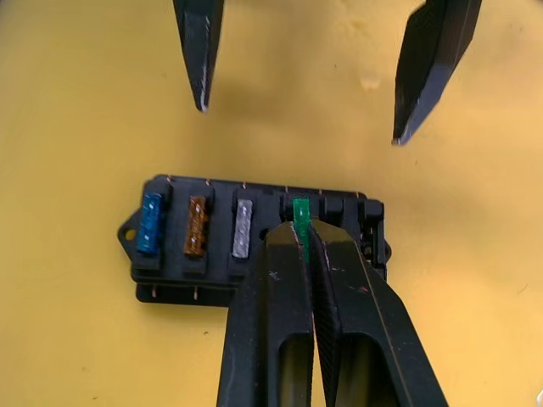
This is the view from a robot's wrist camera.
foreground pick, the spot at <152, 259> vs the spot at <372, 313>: The spot at <372, 313>.
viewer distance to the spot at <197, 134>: 15.3 cm.
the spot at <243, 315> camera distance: 6.3 cm.
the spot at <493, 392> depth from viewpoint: 13.8 cm.
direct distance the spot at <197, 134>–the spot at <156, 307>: 7.6 cm.
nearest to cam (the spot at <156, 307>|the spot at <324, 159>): The spot at <156, 307>.
